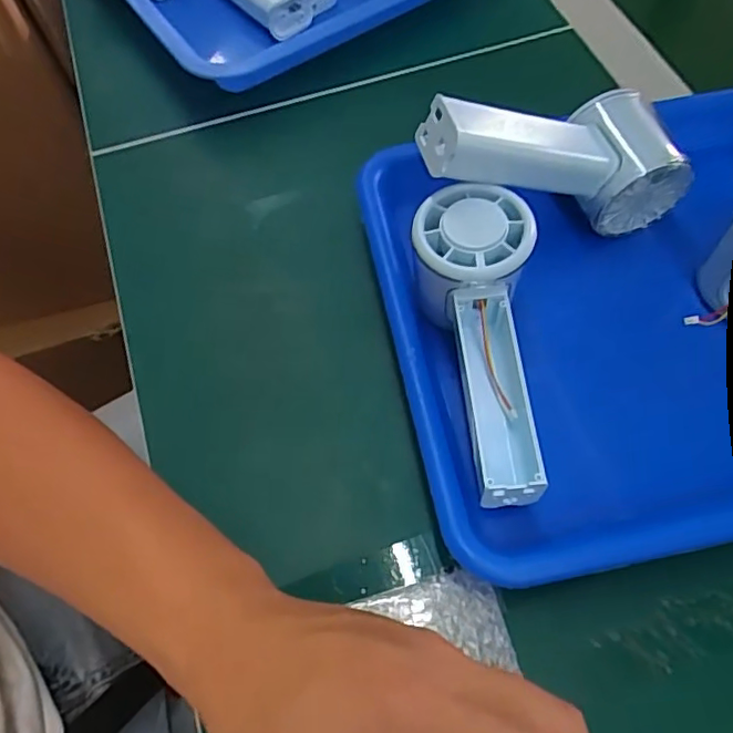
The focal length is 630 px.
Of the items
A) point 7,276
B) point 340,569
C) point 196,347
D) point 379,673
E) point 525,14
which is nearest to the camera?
point 379,673

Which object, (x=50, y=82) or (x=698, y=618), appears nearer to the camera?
(x=698, y=618)

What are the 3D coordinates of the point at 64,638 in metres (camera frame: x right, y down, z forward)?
(-0.194, 0.175, 0.404)

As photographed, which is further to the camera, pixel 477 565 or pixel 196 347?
pixel 196 347

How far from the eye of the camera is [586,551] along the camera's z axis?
0.261 metres

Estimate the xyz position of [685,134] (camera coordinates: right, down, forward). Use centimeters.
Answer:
(19.8, -14.4, 38.8)

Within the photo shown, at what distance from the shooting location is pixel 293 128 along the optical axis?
425 mm

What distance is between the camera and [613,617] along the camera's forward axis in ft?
0.890

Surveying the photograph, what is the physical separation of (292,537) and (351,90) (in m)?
0.309

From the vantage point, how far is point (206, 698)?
21.5 centimetres

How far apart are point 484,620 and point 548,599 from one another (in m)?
0.031

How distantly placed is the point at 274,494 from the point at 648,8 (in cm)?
115.4

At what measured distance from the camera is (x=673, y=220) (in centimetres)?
36.0

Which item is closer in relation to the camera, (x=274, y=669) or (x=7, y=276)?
(x=274, y=669)

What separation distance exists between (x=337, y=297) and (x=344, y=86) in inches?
6.83

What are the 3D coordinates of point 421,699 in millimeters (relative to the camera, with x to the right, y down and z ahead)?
(16, 100, 188)

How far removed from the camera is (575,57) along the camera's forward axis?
47.7 centimetres

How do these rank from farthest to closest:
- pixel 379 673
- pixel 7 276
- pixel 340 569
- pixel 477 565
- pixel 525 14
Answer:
pixel 7 276, pixel 525 14, pixel 340 569, pixel 477 565, pixel 379 673

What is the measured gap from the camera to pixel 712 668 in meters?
0.261

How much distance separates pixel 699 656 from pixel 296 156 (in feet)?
1.166

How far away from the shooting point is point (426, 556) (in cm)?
28.6

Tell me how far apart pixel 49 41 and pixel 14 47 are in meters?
0.027

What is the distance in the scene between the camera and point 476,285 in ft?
0.956
